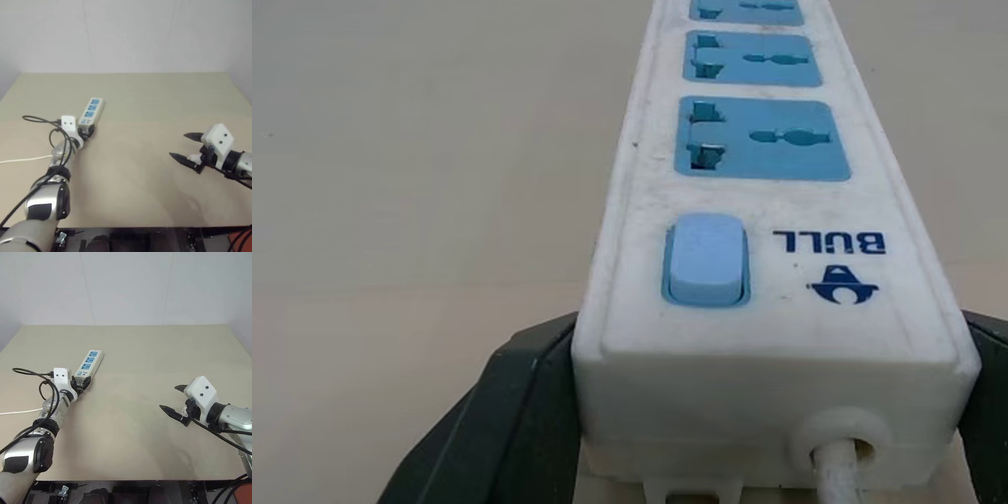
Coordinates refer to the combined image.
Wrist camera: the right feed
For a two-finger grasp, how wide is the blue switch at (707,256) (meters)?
0.012 meters
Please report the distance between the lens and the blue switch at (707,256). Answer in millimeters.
89 millimeters
